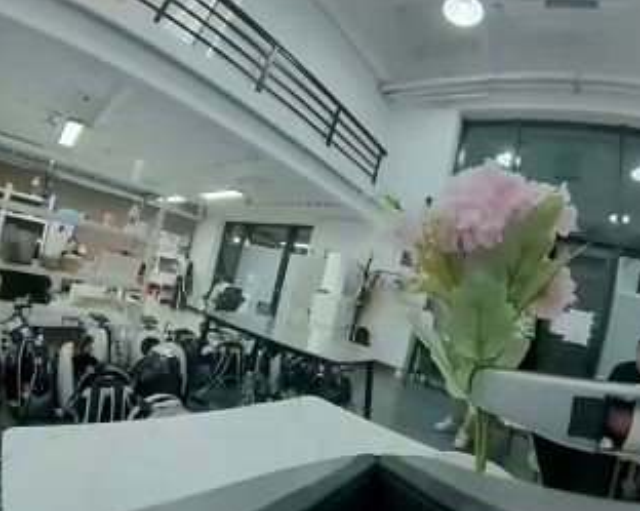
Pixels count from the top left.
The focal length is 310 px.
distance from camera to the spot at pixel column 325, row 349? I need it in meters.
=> 1.613 meters
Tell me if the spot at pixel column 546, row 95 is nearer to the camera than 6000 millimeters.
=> Yes
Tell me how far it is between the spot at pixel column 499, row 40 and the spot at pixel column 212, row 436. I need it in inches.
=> 209.3 inches
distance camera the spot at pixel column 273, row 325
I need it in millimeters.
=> 2117 millimeters
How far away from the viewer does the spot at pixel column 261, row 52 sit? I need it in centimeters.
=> 326.2 centimeters
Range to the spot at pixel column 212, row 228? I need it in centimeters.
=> 650.3 centimeters
